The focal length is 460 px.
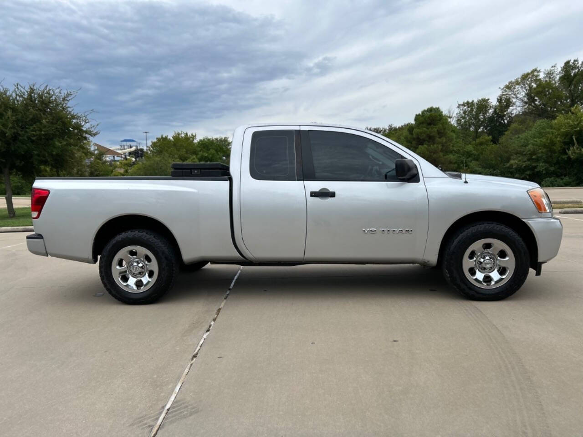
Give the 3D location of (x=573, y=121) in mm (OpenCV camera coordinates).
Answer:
(25393, -8710, 41219)

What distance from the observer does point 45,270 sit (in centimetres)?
739

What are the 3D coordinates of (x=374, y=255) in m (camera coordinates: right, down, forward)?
(0.89, 0.39, 4.93)

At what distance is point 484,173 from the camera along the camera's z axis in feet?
163

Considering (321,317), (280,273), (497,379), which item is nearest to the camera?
(497,379)

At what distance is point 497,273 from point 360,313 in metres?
1.59

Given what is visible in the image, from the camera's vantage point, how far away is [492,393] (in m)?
2.97

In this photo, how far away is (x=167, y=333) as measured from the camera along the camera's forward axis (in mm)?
4184

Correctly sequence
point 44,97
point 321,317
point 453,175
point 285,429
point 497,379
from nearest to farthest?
point 285,429 → point 497,379 → point 321,317 → point 453,175 → point 44,97

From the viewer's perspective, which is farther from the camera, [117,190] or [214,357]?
[117,190]

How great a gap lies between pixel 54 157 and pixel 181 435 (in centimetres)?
1995

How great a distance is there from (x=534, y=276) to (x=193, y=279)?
4.60 m

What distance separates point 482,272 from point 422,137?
45.4 metres

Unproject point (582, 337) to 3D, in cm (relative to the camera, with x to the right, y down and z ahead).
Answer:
(247, 101, 388)

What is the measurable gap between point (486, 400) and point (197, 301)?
326 centimetres

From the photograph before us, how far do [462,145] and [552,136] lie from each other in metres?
12.4

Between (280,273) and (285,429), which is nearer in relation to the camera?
(285,429)

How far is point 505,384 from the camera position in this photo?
3076 millimetres

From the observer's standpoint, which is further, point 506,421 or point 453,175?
point 453,175

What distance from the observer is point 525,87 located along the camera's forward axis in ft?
193

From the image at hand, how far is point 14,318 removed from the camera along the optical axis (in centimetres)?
478

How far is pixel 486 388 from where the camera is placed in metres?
3.04

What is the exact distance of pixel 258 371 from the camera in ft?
11.0
